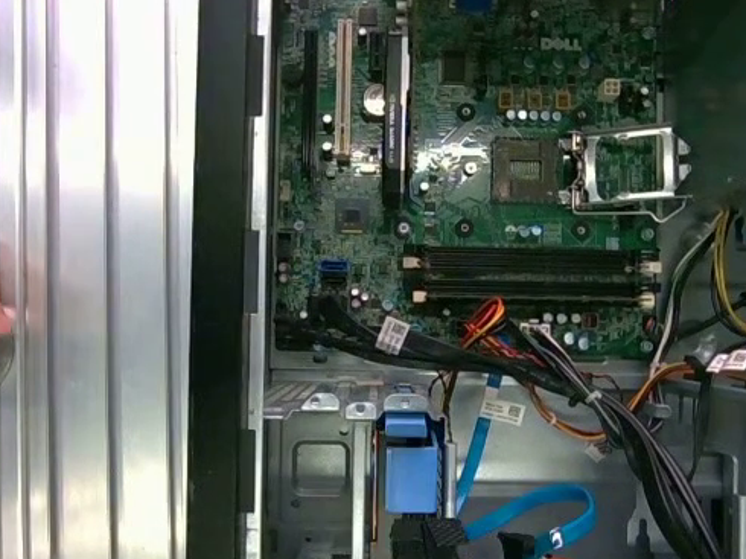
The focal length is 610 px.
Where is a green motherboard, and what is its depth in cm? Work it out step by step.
Pixel: (542, 64)
Endpoints: (464, 316), (470, 1)
Size in pixels = √((470 - 464)² + (316 - 1)²) = 315 px
True size ≈ 20.2 cm
Distance = focal length × true size / size in pixels = 610 × 20.2 / 315 = 39.1 cm
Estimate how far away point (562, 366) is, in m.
0.327
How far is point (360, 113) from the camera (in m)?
0.380
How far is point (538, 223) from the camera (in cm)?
38.6
